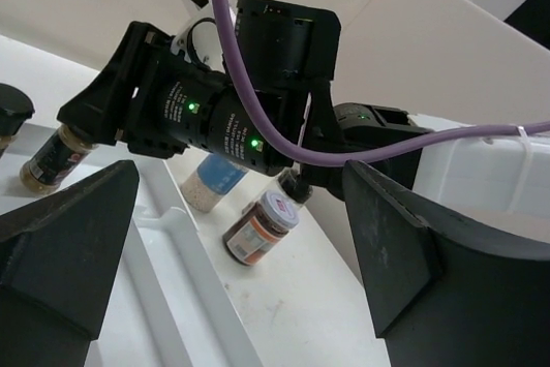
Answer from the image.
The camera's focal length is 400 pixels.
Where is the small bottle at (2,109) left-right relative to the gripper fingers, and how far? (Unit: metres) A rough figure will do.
0.19 left
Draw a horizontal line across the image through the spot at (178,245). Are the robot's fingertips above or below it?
above
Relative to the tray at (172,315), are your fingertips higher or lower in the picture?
higher
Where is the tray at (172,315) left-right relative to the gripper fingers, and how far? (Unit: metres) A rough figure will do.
0.07 left
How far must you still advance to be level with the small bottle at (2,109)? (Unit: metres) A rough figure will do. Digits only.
0.12
